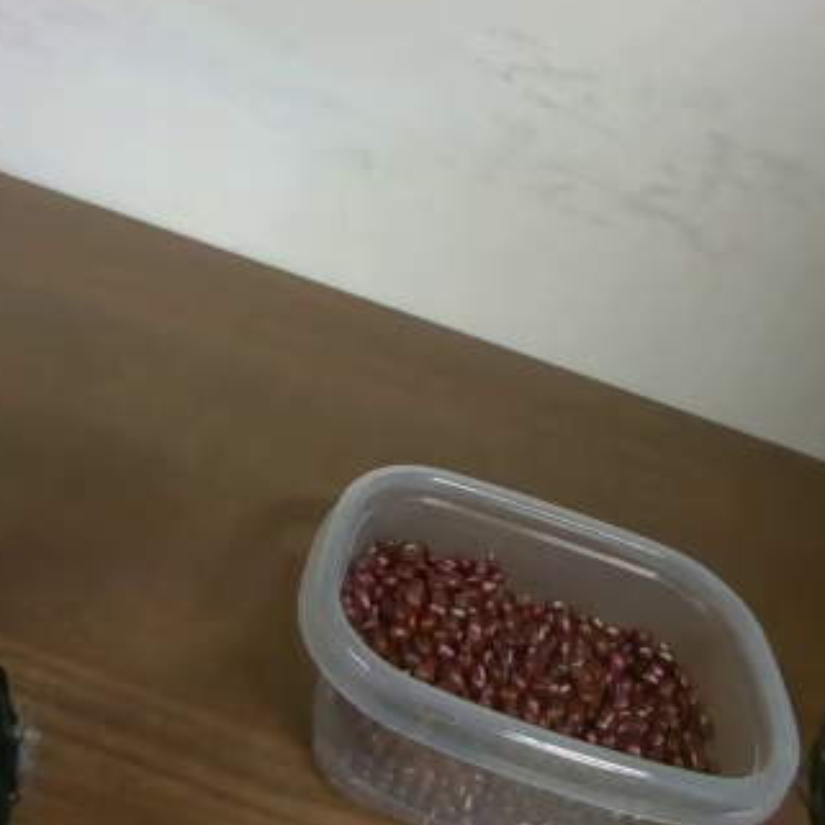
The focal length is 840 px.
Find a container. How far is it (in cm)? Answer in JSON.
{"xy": [528, 792], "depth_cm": 24.5}
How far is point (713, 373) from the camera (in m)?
0.630
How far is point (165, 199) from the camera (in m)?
0.608
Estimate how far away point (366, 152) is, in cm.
57.9
